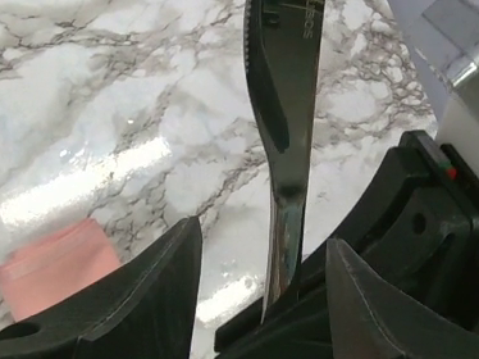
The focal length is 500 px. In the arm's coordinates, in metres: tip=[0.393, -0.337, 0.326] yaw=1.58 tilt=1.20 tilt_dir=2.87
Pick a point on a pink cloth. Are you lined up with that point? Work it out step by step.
Pink cloth: at (53, 268)
Spot straight below the gripper: (56, 284)
Error right in the picture ≈ -0.005 m
Error up in the picture ≈ 0.011 m
Picture right, in the arm's axes = (cos(yaw), sin(yaw)) = (cos(1.58), sin(1.58)) = (-0.009, 1.000)
Picture up, in the arm's axes = (-sin(yaw), cos(yaw)) = (-1.000, -0.009)
Move = error right × picture right + error up × picture up = -0.005 × (-0.009, 1.000) + 0.011 × (-1.000, -0.009) = (-0.011, -0.005) m
Goal = tip + move = (0.393, -0.337) + (-0.011, -0.005) = (0.382, -0.342) m
Length of the move = √((-0.011)² + (-0.005)²) = 0.012 m
Lined up (within 0.02 m)? 0.012 < 0.02, so yes
